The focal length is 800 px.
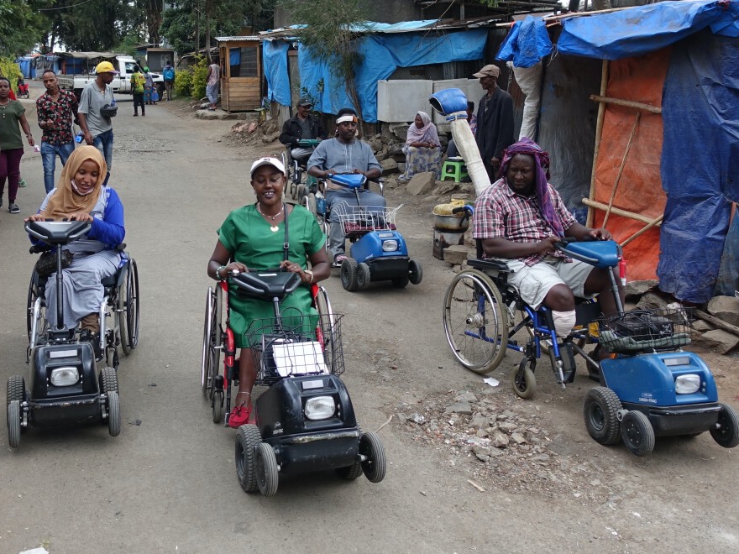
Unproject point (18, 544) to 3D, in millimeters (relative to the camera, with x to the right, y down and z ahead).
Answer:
(-1538, 1173, 3439)

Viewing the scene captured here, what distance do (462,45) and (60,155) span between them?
8516 mm

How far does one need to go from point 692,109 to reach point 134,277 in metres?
4.88

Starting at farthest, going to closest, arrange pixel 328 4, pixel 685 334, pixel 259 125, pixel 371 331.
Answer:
pixel 259 125 > pixel 328 4 > pixel 371 331 > pixel 685 334

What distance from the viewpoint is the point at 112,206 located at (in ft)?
16.8

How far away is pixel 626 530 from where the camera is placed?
3911 millimetres

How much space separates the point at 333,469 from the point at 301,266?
3.99ft

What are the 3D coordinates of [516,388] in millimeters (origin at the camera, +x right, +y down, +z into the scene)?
(976, 740, 5427)

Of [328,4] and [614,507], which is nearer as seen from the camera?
[614,507]

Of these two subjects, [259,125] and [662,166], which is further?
[259,125]

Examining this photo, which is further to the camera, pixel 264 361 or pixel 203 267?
pixel 203 267

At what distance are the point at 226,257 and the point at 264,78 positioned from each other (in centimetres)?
2191

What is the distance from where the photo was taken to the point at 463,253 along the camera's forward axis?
8.98 m

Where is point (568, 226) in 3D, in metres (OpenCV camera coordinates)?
(1.41, -0.36, 5.82)

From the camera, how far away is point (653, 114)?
780 cm

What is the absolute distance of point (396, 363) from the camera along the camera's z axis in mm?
6068

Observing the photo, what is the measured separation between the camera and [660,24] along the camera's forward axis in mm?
6902

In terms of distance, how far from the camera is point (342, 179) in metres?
8.26

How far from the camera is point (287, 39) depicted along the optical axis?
20955 mm

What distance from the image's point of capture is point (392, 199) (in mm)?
13206

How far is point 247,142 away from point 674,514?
58.0 feet

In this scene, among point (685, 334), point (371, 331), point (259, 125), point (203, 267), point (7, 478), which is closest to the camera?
point (7, 478)

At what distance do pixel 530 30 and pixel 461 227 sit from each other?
2244mm
